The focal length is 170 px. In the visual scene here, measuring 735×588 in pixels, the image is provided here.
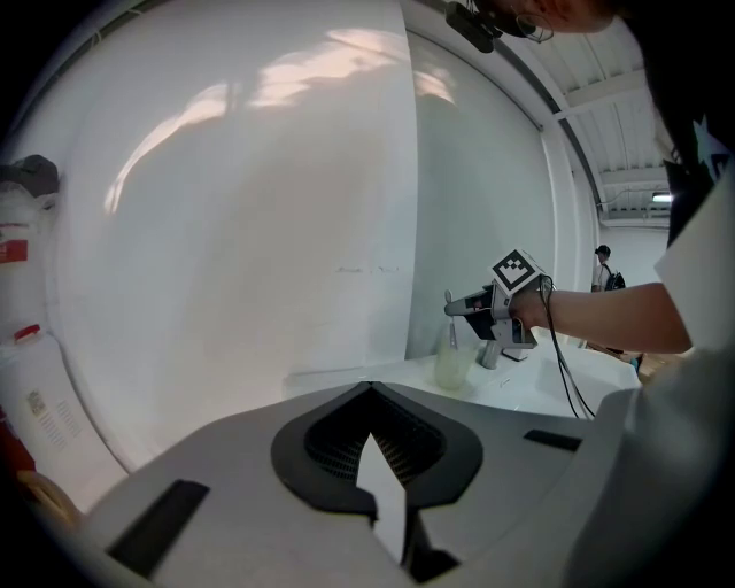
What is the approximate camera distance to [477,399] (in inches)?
12.26

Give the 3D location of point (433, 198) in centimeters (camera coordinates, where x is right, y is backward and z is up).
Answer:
(21.8, -51.9, 32.3)

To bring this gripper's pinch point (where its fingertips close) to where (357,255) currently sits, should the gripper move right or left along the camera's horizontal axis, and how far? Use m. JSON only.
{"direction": "left", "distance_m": 0.027}

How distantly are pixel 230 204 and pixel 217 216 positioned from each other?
1.15 inches

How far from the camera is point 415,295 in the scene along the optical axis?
0.54 m

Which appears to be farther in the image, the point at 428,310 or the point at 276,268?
the point at 428,310

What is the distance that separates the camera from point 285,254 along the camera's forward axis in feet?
0.88

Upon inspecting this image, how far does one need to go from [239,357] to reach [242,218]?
0.24 meters

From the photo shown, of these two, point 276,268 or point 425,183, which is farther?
point 425,183

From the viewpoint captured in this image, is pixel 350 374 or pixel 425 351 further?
pixel 425 351

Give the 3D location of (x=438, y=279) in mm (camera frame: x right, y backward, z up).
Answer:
(235, -560, 48)

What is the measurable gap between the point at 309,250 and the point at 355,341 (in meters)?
0.19

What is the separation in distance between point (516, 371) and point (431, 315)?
1.055 feet

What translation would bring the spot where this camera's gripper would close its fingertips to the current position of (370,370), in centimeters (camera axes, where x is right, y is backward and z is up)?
(-0.4, -22.9, -10.4)

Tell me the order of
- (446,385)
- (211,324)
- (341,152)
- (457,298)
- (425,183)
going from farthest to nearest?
(457,298), (425,183), (446,385), (341,152), (211,324)

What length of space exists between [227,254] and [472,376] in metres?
0.58

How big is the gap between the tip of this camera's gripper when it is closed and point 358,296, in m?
0.21

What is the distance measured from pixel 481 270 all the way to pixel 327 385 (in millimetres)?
696

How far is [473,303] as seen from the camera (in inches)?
11.23

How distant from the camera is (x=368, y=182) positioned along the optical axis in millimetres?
291

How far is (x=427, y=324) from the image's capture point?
0.57m

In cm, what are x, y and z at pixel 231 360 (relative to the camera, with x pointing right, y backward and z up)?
(-25.1, -25.8, -12.2)

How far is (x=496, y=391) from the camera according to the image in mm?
338

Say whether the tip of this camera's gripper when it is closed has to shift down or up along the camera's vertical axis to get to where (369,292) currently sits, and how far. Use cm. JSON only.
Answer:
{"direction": "up", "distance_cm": 5.6}

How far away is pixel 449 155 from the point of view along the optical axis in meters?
0.53

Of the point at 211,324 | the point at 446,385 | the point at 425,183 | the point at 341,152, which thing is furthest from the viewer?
the point at 425,183

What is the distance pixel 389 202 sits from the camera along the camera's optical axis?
0.31 metres
